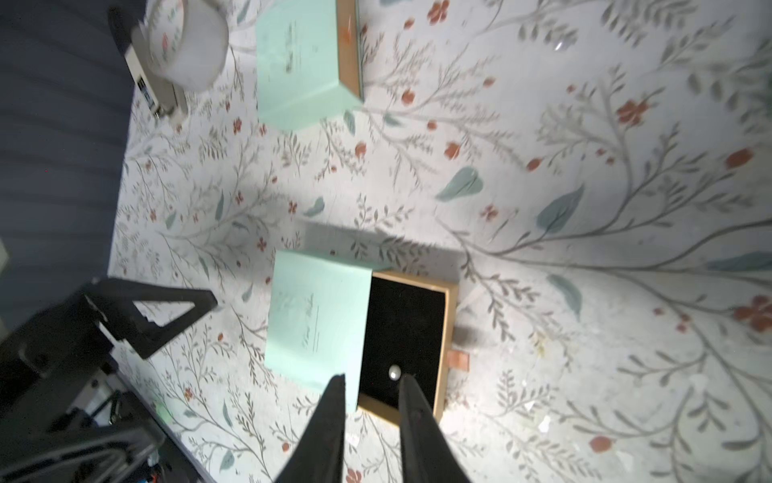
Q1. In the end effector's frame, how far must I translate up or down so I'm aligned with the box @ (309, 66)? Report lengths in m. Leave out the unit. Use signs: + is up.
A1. 0.105

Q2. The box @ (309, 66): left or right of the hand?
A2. left

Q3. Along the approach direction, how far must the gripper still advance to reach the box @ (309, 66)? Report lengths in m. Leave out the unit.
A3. 0.183

